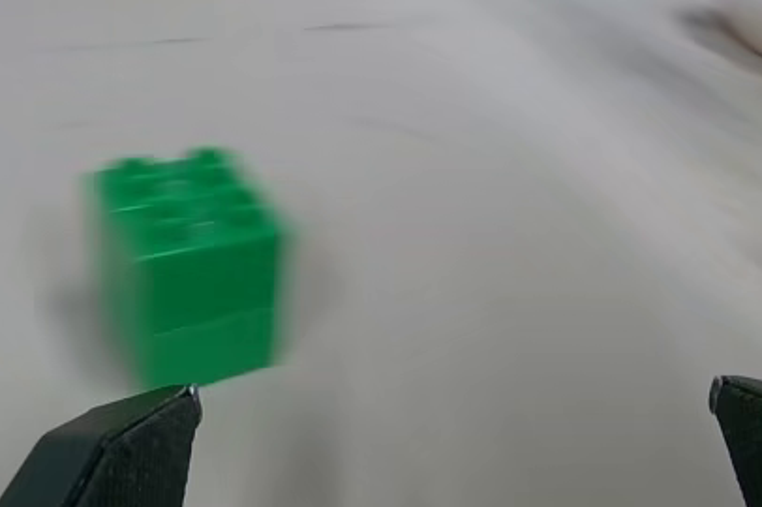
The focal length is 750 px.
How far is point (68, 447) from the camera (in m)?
0.073
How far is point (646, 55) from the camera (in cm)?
39.3
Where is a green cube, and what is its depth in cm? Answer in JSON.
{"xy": [192, 241], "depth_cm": 14.1}
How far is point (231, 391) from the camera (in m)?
0.171
